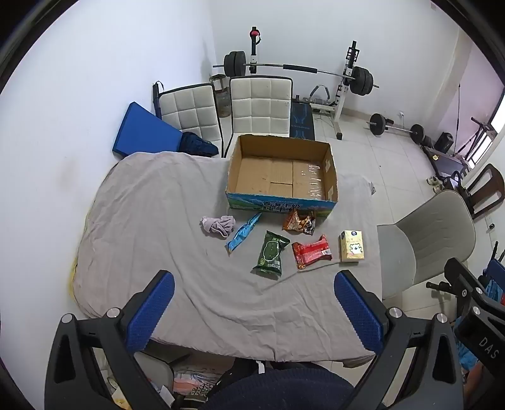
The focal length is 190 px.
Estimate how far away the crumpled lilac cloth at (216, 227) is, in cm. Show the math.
Real span ≈ 9.7 cm
Edge pixels: (202, 227), (233, 227)
Apparent span = 233 - 202 = 31 px
Depth = focal length * real span / apparent span = 190 * 9.7 / 31 = 59.5 cm
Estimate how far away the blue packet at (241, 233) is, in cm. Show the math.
Real span ≈ 15.3 cm
Edge pixels: (227, 250), (260, 212)
Apparent span = sqrt((260 - 227)^2 + (250 - 212)^2) = 50 px
Depth = focal length * real span / apparent span = 190 * 15.3 / 50 = 58.1 cm
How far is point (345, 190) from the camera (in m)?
0.666
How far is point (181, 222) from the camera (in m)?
0.617
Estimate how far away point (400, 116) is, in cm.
184.1
